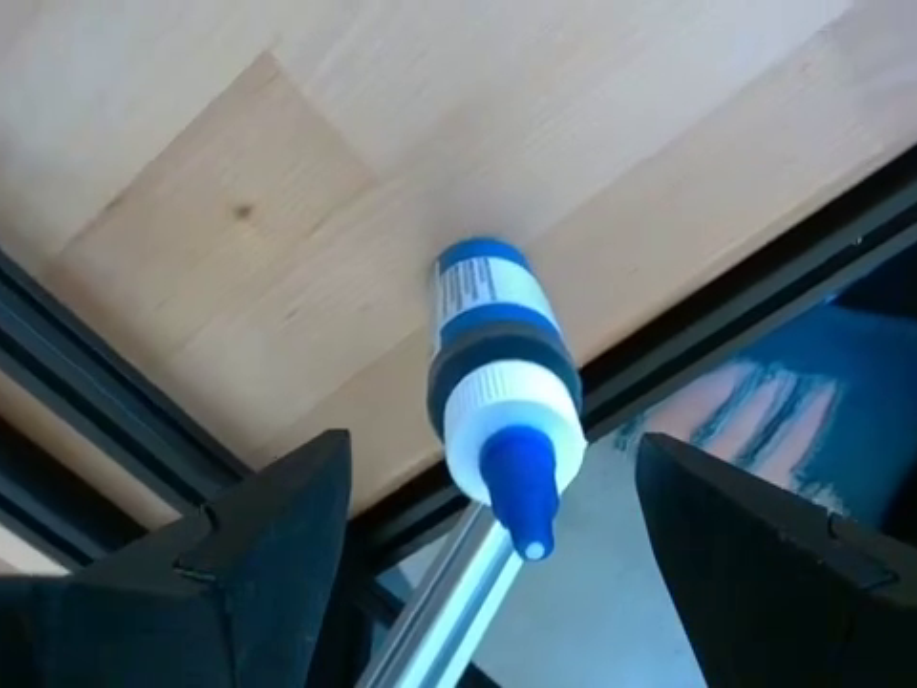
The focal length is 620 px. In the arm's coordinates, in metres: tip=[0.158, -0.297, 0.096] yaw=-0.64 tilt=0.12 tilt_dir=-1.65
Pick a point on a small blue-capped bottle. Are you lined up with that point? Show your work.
Small blue-capped bottle: at (503, 400)
Going straight down, the gripper lands at: (487, 439)
Error right in the picture ≈ 0.004 m
Error up in the picture ≈ 0.005 m
Picture right, in the arm's axes = (cos(yaw), sin(yaw)) = (cos(-0.64), sin(-0.64)) = (0.802, -0.597)
Picture up, in the arm's axes = (-sin(yaw), cos(yaw)) = (0.597, 0.802)
Move = error right · picture right + error up · picture up = 0.004 · (0.802, -0.597) + 0.005 · (0.597, 0.802) = (0.006, 0.002) m
Goal = tip + move = (0.158, -0.297) + (0.006, 0.002) = (0.164, -0.295) m
Distance to move = √(0.006² + 0.002²) = 0.006 m
Lined up (within 0.02 m)? 0.006 < 0.02, so yes
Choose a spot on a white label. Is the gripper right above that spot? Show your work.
White label: at (478, 283)
Going straight down, the gripper lands at: (487, 439)
Error right in the picture ≈ 0.004 m
Error up in the picture ≈ 0.011 m
Picture right, in the arm's axes = (cos(yaw), sin(yaw)) = (cos(-0.64), sin(-0.64)) = (0.802, -0.597)
Picture up, in the arm's axes = (-sin(yaw), cos(yaw)) = (0.597, 0.802)
Move = error right · picture right + error up · picture up = 0.004 · (0.802, -0.597) + 0.011 · (0.597, 0.802) = (0.010, 0.006) m
Goal = tip + move = (0.158, -0.297) + (0.010, 0.006) = (0.168, -0.291) m
Distance to move = √(0.010² + 0.006²) = 0.012 m
Lined up (within 0.02 m)? 0.012 < 0.02, so yes
